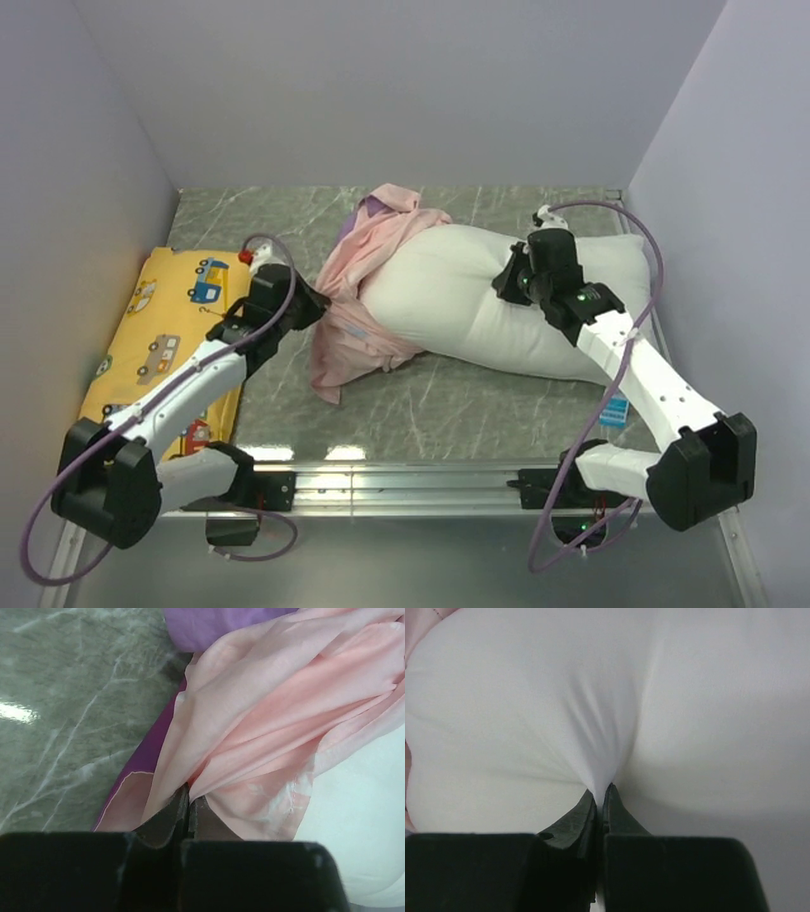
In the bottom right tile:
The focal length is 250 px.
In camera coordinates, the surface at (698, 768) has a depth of 144 millimetres.
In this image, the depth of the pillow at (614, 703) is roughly 153 millimetres.
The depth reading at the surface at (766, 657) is 133 millimetres.
